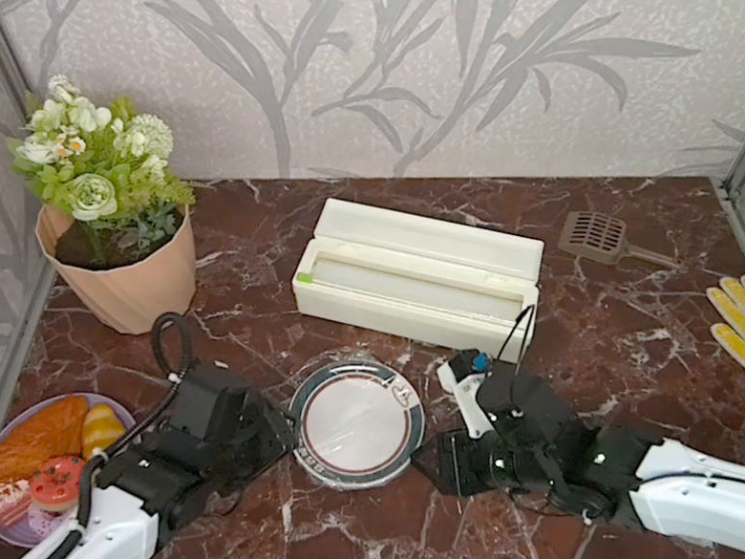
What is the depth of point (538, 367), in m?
1.004
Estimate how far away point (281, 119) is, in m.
1.179
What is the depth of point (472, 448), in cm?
73.0
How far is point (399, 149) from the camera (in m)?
1.228
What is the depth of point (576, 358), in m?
1.014
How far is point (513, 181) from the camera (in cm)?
124.8
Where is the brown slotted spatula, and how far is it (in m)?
(597, 235), 1.127 m
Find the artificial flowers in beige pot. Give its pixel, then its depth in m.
(114, 222), 0.928 m
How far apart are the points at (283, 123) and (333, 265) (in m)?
0.288
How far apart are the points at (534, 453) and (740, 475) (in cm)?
16.7
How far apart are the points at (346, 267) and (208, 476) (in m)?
0.447
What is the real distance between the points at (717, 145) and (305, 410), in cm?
84.5
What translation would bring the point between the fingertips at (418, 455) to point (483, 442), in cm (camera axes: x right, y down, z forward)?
6.0, -4.1, -9.3
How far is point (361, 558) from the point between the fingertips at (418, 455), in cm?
14.9
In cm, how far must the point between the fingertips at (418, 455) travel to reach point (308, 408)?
19.8
